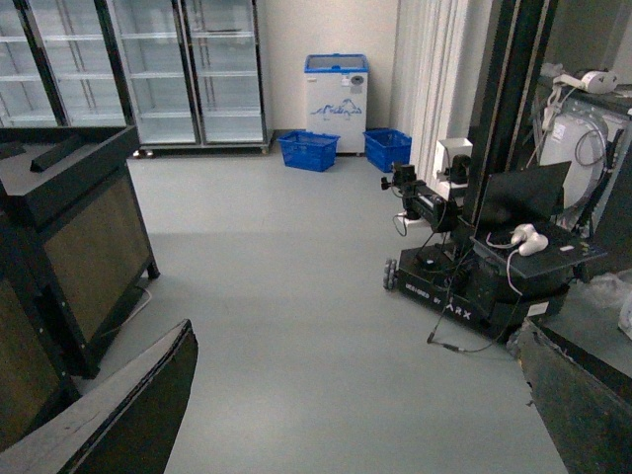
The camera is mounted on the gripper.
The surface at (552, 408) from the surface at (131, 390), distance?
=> Estimated: 8.9 centimetres.
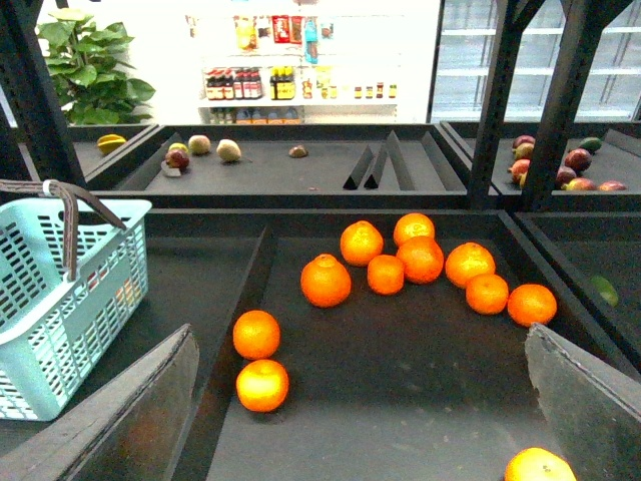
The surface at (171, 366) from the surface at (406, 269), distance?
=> Estimated: 75.6 centimetres.
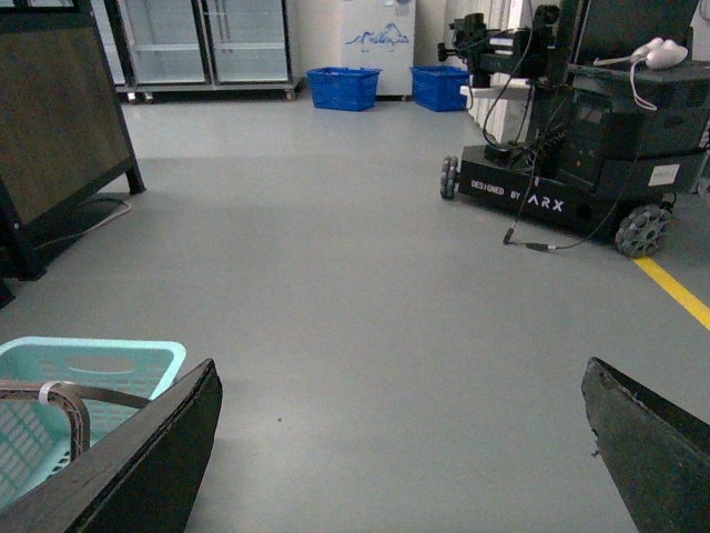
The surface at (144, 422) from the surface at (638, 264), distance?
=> Estimated: 135.9 centimetres.
